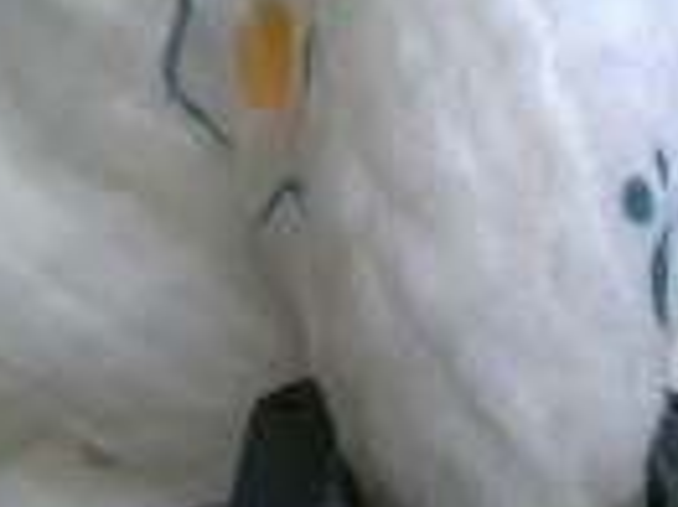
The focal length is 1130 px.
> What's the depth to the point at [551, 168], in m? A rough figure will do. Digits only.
0.08
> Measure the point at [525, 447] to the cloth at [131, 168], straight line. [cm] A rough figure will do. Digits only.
4
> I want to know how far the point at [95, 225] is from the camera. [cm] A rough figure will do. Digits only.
9
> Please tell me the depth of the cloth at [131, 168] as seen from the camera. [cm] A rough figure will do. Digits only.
9
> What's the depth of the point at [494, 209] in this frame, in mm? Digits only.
80
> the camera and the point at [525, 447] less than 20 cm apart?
Yep.
